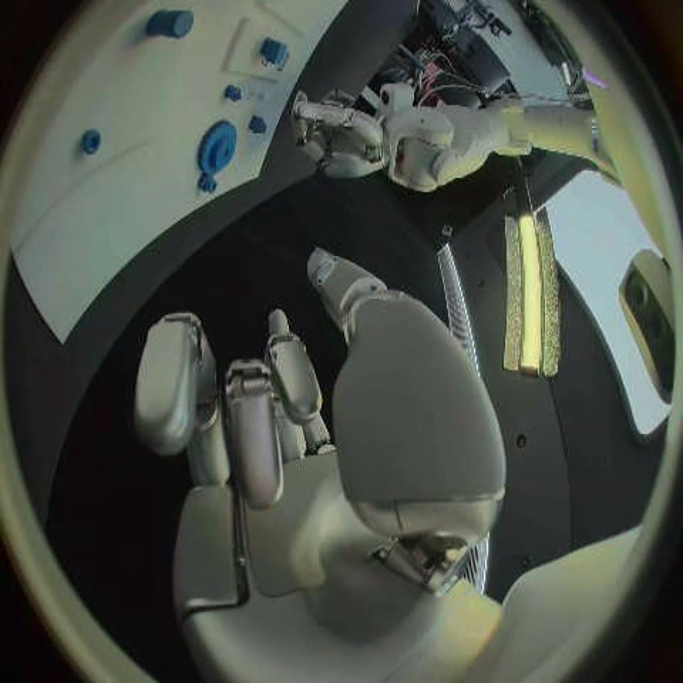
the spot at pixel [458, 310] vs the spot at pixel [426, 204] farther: spot at pixel [426, 204]
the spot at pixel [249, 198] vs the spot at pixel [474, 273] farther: spot at pixel [474, 273]
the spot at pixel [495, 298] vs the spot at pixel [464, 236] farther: spot at pixel [464, 236]
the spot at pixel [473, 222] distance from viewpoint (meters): 2.06
